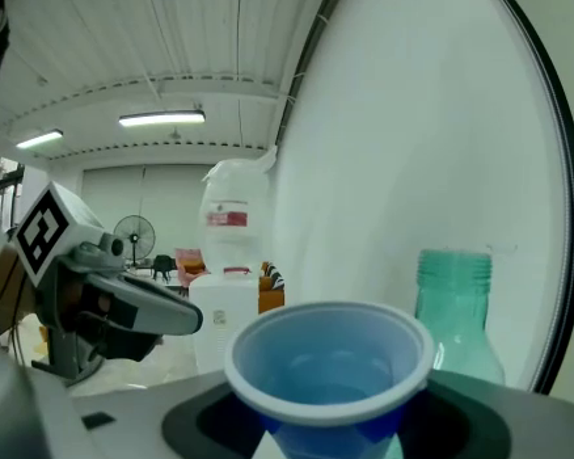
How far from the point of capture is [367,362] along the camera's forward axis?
0.088 metres

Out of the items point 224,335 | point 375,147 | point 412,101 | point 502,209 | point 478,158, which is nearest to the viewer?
point 502,209

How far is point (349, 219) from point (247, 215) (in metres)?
0.433

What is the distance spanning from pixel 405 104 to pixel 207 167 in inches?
188.19

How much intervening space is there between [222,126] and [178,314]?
13.161ft

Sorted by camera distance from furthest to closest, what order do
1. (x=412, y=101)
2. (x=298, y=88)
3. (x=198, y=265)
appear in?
(x=198, y=265), (x=298, y=88), (x=412, y=101)

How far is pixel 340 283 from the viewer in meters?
0.626

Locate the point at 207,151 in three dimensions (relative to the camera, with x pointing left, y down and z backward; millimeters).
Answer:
(1764, -1731, -4322)

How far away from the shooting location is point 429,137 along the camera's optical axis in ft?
0.967

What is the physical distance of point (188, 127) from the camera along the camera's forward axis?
3489mm

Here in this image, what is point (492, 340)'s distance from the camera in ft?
0.456

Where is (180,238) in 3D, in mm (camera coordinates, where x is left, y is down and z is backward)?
(2408, 134, -4347)

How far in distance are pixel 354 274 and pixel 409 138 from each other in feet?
1.242

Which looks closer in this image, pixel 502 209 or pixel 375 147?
pixel 502 209

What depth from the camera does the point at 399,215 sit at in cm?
36.7

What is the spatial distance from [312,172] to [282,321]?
1.103 m

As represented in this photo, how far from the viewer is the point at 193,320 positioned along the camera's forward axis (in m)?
0.162

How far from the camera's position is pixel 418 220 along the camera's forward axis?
309 mm

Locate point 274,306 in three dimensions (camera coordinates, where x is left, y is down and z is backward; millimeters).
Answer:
(138, 741, -1847)

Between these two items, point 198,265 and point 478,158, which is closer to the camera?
point 478,158

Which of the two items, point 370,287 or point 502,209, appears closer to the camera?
point 502,209

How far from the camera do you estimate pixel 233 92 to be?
231.4 centimetres

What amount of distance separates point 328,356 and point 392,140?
1.549 feet
